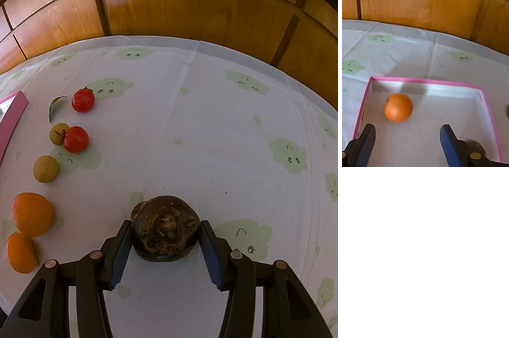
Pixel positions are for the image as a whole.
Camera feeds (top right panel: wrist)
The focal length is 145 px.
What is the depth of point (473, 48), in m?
0.363
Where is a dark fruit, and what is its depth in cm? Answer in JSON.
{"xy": [476, 145], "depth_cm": 15.8}
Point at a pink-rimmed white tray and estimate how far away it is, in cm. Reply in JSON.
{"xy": [425, 82], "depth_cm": 22.5}
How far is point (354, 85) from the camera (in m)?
0.245
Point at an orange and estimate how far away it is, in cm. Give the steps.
Location: (398, 107)
Edge pixels: (383, 107), (413, 107)
Span in the image = 413 - 383 = 30 px
Physical span: about 4.0 cm
Depth = focal length * physical span / span in the image = 145 * 4.0 / 30 = 19.3 cm
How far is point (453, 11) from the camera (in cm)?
36.1
